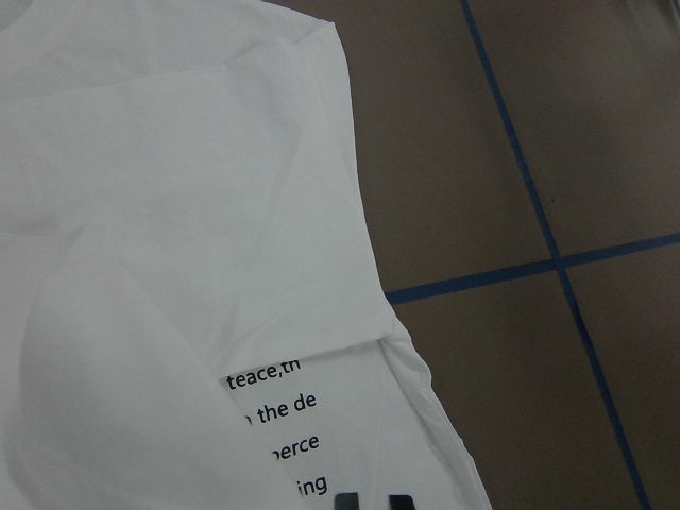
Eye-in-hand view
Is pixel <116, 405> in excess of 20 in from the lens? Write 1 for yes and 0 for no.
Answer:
0
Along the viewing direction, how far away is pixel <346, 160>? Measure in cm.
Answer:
about 36.2 cm
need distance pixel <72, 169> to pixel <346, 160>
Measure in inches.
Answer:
about 7.0 in
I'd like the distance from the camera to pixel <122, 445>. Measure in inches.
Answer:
about 9.5 in
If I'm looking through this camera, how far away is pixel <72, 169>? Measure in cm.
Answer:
about 28.1 cm
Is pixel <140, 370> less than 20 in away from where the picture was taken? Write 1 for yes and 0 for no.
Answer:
1
